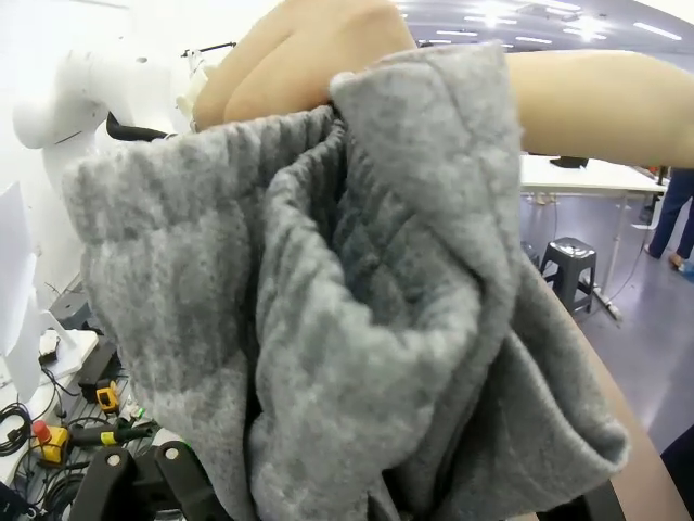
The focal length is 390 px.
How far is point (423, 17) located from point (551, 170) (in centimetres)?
480.7

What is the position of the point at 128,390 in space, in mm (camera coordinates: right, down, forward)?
(-521, 282, 802)

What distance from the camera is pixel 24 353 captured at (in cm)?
58.4

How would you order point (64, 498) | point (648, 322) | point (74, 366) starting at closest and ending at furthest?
1. point (64, 498)
2. point (74, 366)
3. point (648, 322)

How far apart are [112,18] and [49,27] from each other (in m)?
0.791

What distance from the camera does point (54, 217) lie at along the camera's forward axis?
242.5 cm

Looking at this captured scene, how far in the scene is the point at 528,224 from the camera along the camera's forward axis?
3442 mm

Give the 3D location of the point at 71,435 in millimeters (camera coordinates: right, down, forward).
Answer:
(-599, 356, 644)

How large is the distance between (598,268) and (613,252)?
58.9cm

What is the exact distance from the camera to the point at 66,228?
2.573 m

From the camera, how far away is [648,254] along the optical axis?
8.839 feet

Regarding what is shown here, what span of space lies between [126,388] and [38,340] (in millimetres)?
246

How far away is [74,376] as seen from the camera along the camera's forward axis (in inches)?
31.14

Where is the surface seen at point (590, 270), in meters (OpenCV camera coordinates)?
(1.441, -0.001, 2.037)

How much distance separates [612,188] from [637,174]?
1.552ft

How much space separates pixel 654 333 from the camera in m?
1.863

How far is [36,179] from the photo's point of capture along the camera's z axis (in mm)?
2180

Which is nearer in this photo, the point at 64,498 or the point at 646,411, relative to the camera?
the point at 64,498

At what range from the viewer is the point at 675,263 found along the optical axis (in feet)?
8.083

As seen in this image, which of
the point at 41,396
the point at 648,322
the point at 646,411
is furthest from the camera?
the point at 648,322

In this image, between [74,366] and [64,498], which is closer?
[64,498]

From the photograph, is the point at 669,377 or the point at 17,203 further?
the point at 669,377

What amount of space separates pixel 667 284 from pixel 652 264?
33.3 cm
